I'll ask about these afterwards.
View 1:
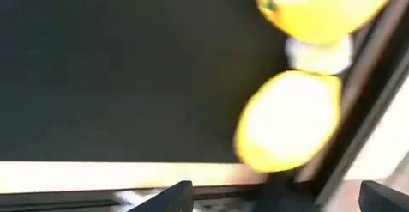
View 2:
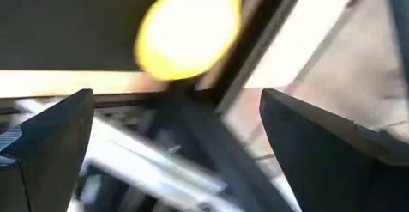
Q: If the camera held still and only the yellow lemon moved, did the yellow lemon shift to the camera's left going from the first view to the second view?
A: yes
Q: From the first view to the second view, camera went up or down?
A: down
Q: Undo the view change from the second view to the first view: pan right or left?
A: right
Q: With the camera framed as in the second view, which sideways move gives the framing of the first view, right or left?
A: left
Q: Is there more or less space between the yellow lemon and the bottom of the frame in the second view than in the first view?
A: more
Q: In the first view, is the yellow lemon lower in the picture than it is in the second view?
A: yes
